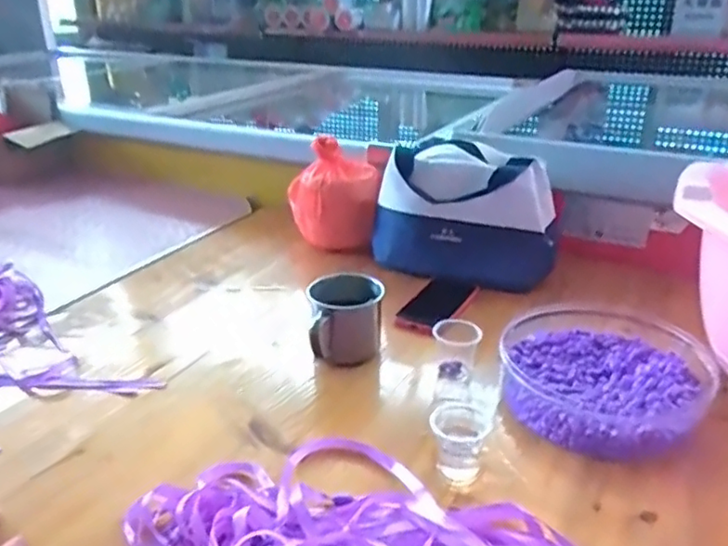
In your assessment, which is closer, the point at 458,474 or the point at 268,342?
the point at 458,474

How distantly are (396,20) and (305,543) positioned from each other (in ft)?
7.705

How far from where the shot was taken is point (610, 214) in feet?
3.119

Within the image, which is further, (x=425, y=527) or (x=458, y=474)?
(x=458, y=474)

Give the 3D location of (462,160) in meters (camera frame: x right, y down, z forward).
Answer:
(0.135, -0.154, 0.866)

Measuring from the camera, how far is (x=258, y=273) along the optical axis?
894 millimetres

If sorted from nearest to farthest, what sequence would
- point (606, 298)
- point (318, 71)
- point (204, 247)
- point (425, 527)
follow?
point (425, 527) → point (606, 298) → point (204, 247) → point (318, 71)

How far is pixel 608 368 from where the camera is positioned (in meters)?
0.653

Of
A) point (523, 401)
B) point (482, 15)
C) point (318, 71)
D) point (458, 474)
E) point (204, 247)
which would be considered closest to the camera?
point (458, 474)

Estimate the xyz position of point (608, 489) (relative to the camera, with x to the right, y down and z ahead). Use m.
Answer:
(0.205, 0.182, 0.532)

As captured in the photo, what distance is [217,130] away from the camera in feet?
4.925

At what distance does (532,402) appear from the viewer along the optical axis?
0.600 m

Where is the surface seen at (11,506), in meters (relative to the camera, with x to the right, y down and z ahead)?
(-0.295, 0.196, 0.531)

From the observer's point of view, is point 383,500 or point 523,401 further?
point 523,401

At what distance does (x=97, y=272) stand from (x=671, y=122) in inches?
84.38

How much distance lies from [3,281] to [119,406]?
12.94 inches

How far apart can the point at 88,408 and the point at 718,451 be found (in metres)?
0.602

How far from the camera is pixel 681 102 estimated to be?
2.319 m

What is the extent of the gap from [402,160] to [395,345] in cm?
31.7

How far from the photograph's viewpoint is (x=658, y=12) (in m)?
2.252

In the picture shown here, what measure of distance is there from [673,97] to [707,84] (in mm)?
113

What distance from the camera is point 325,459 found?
0.573 metres

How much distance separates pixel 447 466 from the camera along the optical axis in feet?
1.787
